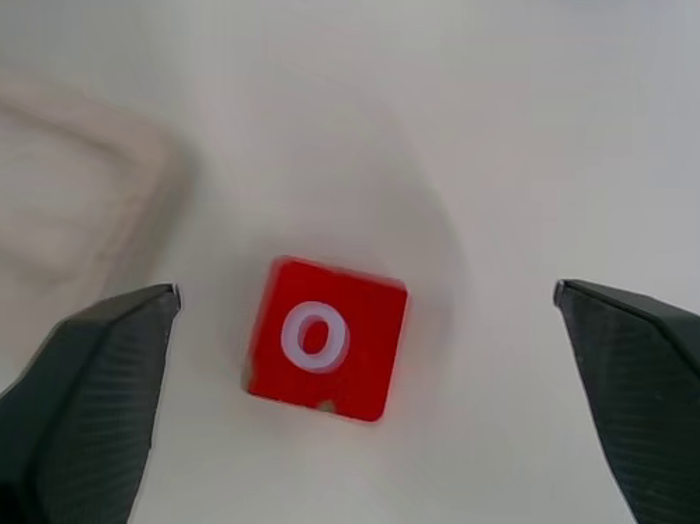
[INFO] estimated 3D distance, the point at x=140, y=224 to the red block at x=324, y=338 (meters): 0.057
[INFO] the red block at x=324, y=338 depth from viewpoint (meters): 0.130
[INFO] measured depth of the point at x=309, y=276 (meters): 0.133
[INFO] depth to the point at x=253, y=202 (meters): 0.151
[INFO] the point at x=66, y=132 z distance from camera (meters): 0.146
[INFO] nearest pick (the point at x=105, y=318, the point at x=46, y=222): point at x=105, y=318
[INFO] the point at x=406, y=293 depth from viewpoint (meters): 0.136
